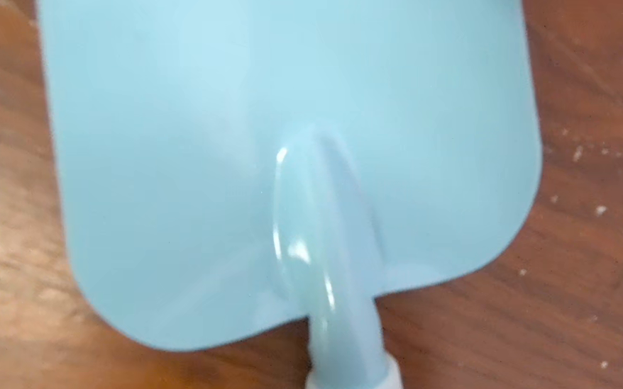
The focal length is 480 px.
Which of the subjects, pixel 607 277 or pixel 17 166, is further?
pixel 607 277

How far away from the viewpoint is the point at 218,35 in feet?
0.224

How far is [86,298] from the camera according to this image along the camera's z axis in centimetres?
7.3

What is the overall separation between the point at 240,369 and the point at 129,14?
6.0 centimetres

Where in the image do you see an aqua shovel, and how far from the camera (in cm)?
[267, 50], 7.0 cm

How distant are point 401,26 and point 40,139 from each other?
0.056 meters

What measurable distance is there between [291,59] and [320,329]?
0.040 m

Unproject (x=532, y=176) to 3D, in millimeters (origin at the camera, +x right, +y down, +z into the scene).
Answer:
(40, -3, 85)

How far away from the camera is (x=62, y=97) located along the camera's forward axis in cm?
6.8

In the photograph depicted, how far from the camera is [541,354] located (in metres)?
0.109

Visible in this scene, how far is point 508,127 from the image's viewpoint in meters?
0.081

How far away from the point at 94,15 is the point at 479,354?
0.095 metres

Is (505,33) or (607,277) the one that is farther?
(607,277)

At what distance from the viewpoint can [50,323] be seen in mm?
80

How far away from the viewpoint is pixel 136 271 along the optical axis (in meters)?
0.073

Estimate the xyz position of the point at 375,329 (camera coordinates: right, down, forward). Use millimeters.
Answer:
(11, 21, 79)

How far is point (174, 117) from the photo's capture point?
0.227 feet
